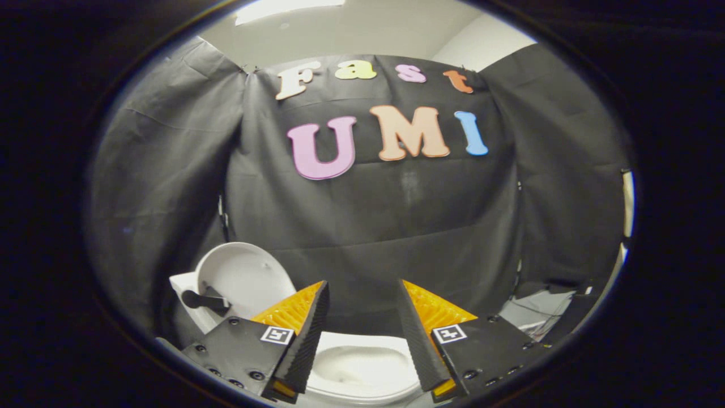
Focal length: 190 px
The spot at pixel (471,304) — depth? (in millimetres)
I'd say 704 millimetres.
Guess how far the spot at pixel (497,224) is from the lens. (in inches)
Depth: 29.8 inches.
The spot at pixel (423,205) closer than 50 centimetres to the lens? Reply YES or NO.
NO
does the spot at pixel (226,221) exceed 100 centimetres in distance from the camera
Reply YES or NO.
NO
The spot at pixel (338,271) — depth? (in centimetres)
The spot at pixel (338,271) sits about 68.6 centimetres away.
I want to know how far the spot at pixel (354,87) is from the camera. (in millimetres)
Roughly 703 millimetres from the viewpoint.
